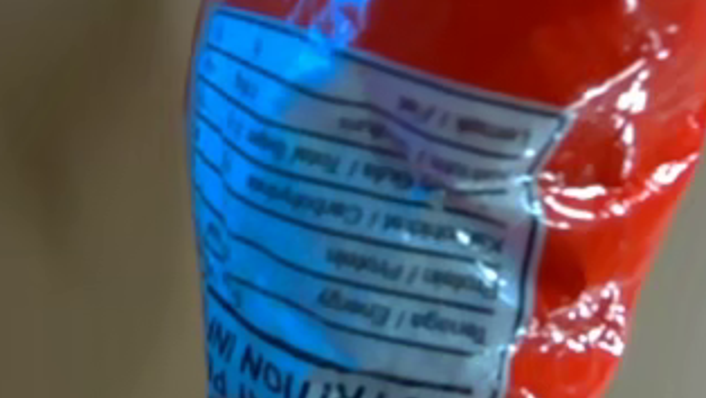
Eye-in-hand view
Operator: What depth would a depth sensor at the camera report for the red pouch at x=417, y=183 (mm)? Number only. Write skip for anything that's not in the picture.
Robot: 64
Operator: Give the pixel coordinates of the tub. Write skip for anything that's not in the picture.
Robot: skip
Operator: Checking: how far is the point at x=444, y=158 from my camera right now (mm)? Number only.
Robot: 64
